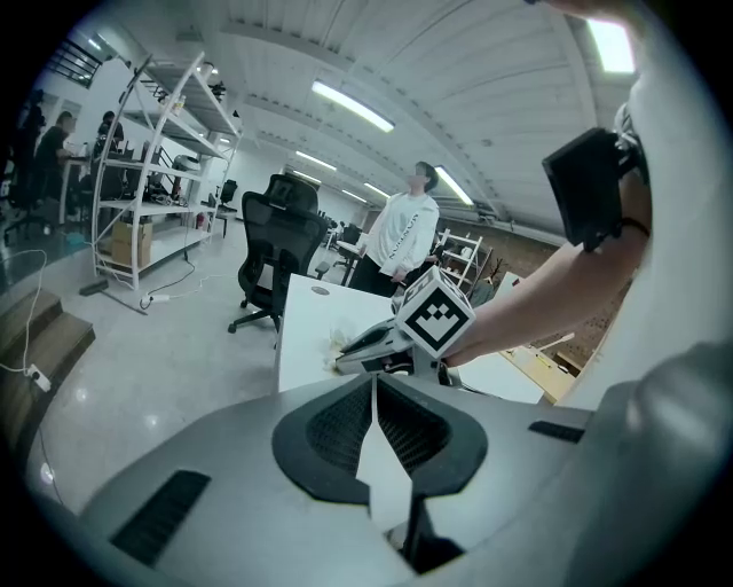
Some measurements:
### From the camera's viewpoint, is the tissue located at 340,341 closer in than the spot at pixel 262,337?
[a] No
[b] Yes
b

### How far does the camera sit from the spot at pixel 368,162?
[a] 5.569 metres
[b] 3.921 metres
b

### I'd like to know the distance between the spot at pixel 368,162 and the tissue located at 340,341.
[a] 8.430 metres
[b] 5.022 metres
b

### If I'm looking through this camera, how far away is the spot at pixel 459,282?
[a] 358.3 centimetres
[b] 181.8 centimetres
a

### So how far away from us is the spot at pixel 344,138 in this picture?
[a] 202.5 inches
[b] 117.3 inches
b

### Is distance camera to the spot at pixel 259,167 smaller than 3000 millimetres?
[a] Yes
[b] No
b

